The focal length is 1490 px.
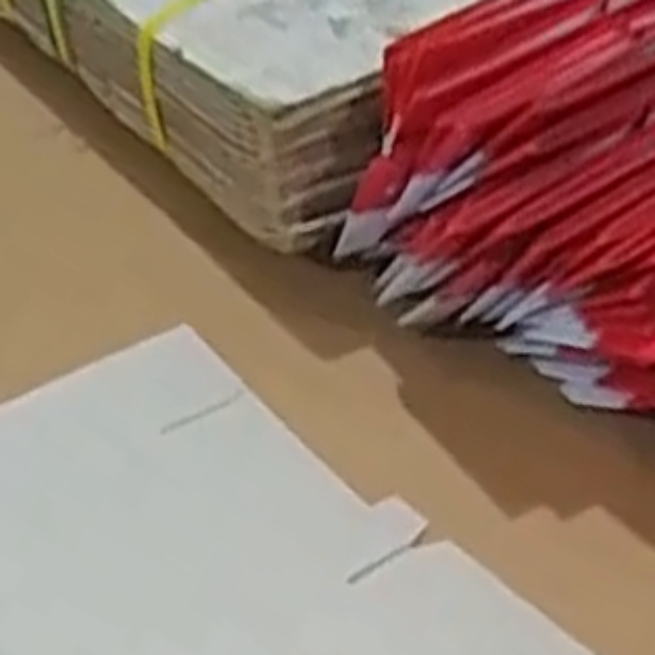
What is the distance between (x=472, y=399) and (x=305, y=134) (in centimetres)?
15.0

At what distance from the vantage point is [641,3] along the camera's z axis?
2.295ft

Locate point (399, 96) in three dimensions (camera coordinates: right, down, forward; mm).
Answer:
(33, -105, 684)

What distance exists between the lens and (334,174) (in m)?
0.74

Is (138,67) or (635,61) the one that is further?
(138,67)

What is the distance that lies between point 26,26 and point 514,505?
1.516 ft

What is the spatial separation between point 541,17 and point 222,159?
0.18 metres

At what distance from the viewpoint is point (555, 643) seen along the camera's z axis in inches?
23.32

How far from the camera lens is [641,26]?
68.9cm

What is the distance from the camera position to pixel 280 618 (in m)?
0.61

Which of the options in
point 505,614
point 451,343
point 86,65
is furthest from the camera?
point 86,65

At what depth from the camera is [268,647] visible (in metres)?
0.60

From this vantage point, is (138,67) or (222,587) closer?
(222,587)

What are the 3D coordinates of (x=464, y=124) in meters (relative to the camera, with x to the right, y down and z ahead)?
(0.059, -0.087, 0.644)

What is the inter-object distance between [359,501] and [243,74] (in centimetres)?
21.7

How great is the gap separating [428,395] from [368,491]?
7.4cm

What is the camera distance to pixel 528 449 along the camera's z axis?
2.244 feet

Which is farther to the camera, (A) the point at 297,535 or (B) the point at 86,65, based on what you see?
(B) the point at 86,65

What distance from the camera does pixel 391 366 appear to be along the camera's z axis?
73.7 cm

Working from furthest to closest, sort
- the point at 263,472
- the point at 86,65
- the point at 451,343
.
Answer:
the point at 86,65, the point at 451,343, the point at 263,472

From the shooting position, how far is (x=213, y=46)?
2.463 feet

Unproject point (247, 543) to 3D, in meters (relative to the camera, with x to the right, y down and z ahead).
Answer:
(-0.035, 0.094, 0.642)

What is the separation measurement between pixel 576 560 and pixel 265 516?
13.6 centimetres
